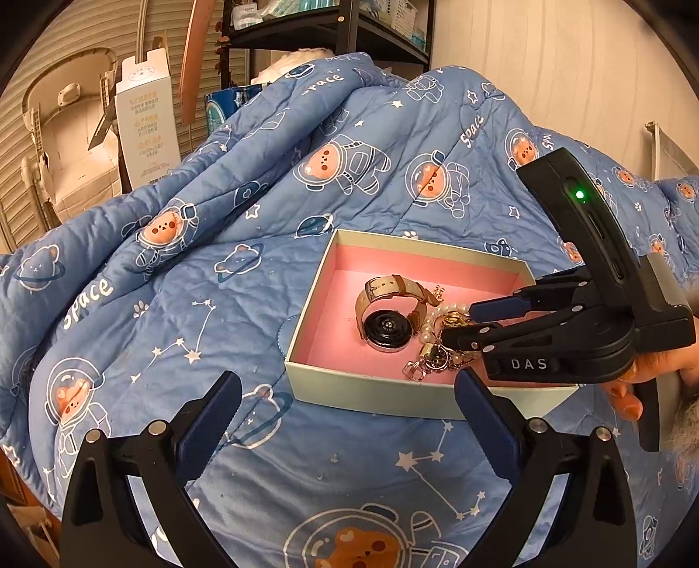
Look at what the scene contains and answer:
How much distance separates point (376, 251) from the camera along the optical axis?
0.840 ft

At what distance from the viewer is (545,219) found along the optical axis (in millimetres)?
366

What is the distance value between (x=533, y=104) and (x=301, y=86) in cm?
114.8

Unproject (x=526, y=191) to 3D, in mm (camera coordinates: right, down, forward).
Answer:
(299, -174, 354)

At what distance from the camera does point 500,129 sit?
0.315 m

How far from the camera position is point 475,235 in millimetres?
344

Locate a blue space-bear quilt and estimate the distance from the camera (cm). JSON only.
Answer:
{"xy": [219, 284], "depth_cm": 24.1}

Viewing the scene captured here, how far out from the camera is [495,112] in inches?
11.96

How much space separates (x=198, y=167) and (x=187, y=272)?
0.152 m

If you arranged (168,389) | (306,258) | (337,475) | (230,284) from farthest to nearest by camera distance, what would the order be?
(306,258) → (230,284) → (168,389) → (337,475)

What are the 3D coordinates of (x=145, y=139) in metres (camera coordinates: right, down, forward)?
(-0.378, -0.288, 0.327)

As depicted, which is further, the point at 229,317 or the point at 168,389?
the point at 229,317

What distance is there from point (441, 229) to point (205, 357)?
311mm

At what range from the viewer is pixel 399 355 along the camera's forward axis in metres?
0.205

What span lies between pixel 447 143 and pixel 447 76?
13.8cm

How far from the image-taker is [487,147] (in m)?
0.331

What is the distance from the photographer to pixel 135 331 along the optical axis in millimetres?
183
